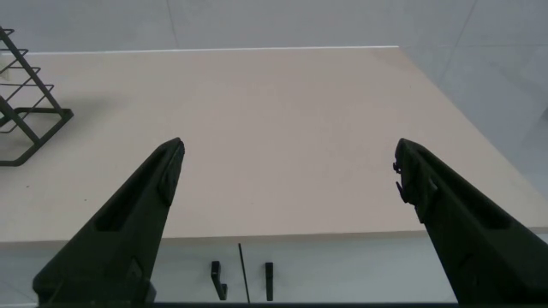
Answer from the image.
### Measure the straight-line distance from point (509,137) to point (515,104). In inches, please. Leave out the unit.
6.5

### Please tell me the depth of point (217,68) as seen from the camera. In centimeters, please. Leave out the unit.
60.6

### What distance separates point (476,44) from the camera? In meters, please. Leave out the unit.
0.813

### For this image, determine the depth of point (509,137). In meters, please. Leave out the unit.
1.082

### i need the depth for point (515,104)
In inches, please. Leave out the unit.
38.6

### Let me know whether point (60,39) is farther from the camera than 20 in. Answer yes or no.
Yes.

